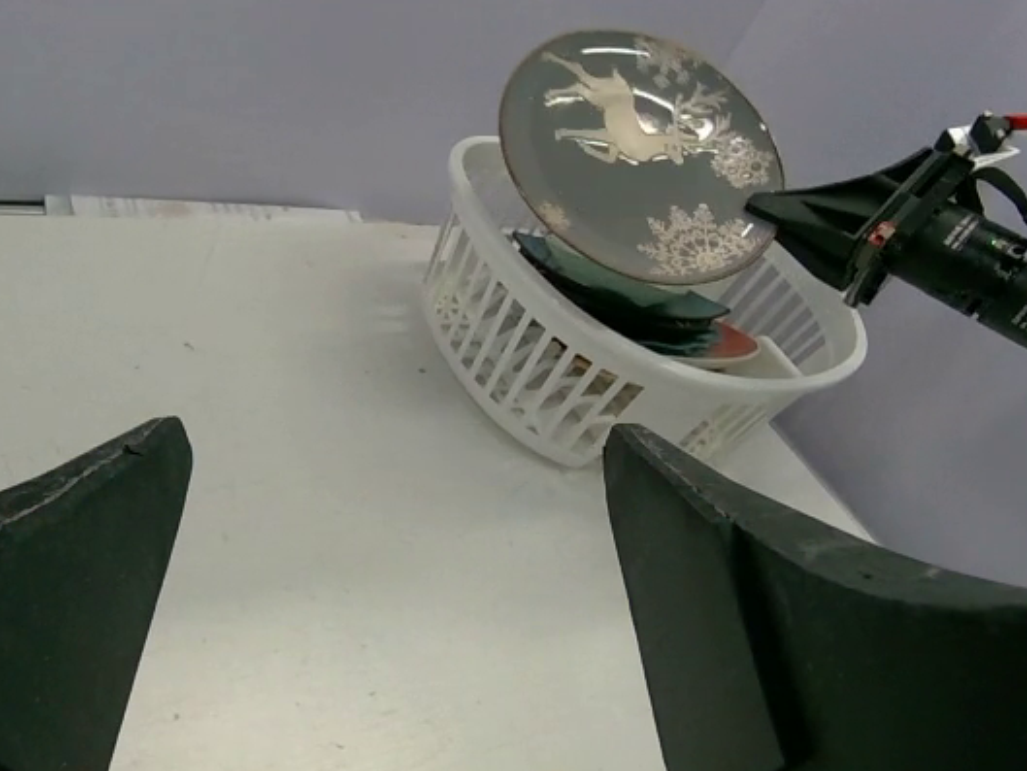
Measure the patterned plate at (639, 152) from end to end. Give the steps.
Real span ≈ 21.2 cm
Endpoints: (517, 72), (767, 239)
Apparent span = √((767 - 517)² + (239 - 72)²) = 301 px
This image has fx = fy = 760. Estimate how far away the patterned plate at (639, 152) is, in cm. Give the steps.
Depth = focal length × real span / apparent span = 760 × 21.2 / 301 = 53.5 cm
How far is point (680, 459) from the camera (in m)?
0.117
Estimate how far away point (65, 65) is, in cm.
62.7
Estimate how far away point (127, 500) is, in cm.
12.0
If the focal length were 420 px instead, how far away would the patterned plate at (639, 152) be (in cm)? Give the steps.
Depth = focal length × real span / apparent span = 420 × 21.2 / 301 = 29.6 cm
